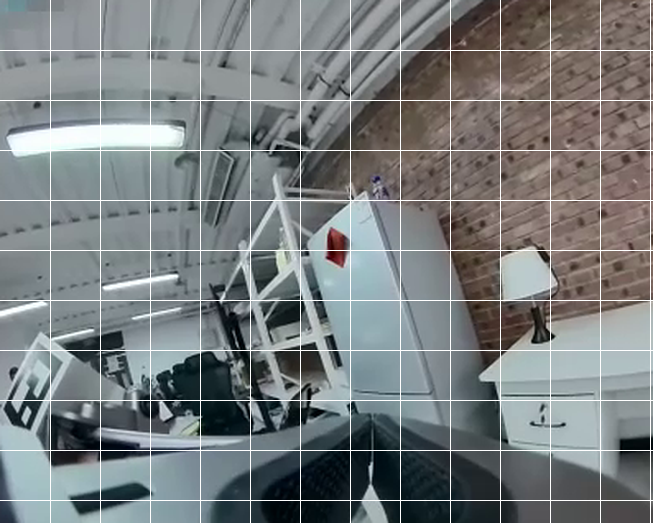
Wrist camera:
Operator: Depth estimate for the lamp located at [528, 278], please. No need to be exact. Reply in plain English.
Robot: I'd say 72 cm.
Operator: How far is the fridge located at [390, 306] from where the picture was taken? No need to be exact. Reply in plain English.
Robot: 97 cm, roughly.
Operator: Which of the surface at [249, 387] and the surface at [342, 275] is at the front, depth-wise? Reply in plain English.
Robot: The surface at [342, 275] is in front.
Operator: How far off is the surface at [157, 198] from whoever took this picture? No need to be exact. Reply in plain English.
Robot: 285 cm or so.
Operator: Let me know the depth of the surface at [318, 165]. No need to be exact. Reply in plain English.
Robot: 251 cm from the camera.
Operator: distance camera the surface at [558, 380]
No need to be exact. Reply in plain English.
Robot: 47 cm from the camera.
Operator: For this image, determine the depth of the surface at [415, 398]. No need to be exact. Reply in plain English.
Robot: Roughly 89 cm.
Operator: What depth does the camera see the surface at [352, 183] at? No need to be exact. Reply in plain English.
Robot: I'd estimate 208 cm.
